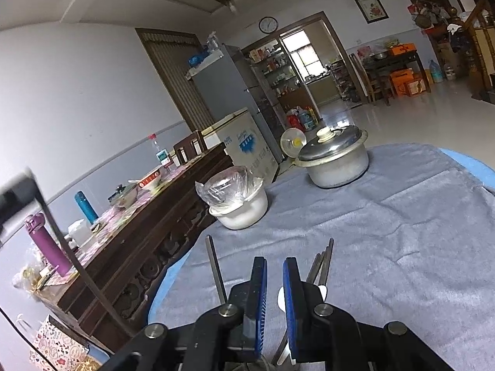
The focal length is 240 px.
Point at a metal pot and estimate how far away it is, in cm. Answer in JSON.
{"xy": [335, 157], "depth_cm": 56.0}
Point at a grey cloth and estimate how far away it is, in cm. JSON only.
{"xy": [438, 255], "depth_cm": 29.0}
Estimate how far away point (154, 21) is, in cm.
228.3
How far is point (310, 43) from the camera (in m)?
4.022
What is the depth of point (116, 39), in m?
1.758
